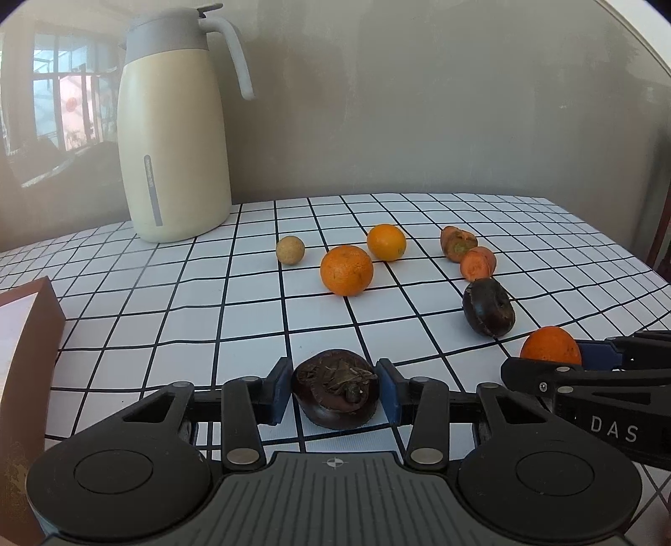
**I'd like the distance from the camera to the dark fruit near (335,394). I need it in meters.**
0.127 meters

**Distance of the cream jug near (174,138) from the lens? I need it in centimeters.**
26.1 centimeters

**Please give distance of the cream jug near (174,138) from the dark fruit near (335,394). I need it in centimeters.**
28.8 centimeters

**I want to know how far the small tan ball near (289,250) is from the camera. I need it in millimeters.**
262 millimeters

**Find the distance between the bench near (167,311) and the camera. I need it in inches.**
8.7 inches

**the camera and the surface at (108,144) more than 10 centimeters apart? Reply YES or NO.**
YES

